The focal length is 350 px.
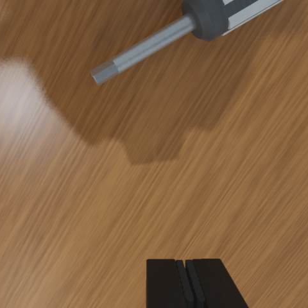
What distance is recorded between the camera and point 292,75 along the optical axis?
18.2 centimetres

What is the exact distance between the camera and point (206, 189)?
193 mm

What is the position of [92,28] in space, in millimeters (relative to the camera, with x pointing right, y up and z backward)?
(-26, 53, -145)

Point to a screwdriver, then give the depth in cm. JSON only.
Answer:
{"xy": [194, 20], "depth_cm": 14.1}

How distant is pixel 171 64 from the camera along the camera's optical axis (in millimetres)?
161

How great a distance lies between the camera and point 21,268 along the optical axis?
178mm

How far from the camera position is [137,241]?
193 millimetres

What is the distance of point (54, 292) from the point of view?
190 mm

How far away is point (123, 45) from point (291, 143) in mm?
108

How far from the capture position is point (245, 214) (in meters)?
0.208

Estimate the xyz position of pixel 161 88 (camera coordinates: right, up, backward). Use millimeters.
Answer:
(4, 31, -164)

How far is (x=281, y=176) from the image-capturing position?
0.205 m
